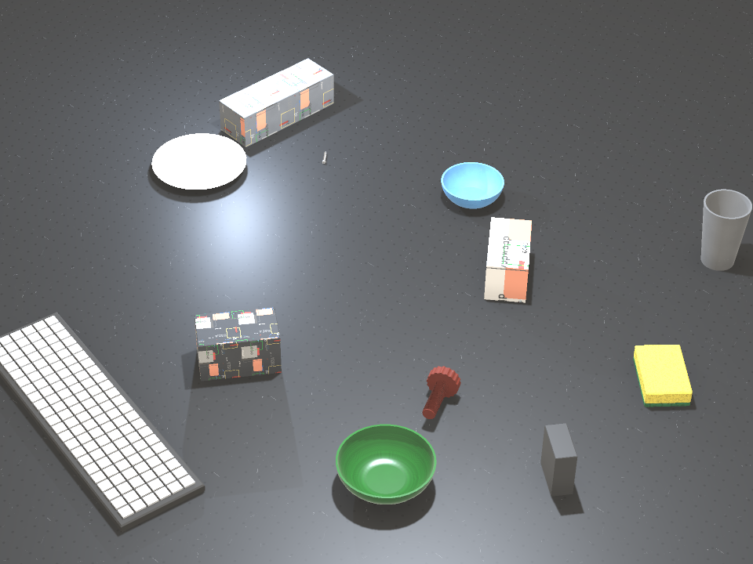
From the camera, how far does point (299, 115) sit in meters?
2.930

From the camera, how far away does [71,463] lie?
2.292m

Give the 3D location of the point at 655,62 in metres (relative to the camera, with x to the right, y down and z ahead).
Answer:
(0.520, -0.410, 3.092)

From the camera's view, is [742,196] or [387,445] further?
[742,196]

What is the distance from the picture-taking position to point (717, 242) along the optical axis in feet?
8.515

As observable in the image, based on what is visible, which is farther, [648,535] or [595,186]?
[595,186]

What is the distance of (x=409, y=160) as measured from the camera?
285.3 cm

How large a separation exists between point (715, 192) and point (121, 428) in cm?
99.5

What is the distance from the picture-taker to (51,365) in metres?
2.433

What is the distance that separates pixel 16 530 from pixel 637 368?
3.018ft

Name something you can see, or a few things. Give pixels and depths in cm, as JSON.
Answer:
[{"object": "bowl", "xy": [386, 464], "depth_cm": 230.8}, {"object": "bolt", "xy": [440, 388], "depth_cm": 238.1}]

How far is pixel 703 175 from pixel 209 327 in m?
0.935

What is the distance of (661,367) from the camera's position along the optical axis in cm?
242.6

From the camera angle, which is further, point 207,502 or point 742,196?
point 742,196

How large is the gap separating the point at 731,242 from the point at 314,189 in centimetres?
69.3

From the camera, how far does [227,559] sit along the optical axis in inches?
85.90

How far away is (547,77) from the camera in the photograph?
3.049m

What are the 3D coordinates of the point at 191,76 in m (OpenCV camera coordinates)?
(-0.339, -0.377, 3.041)
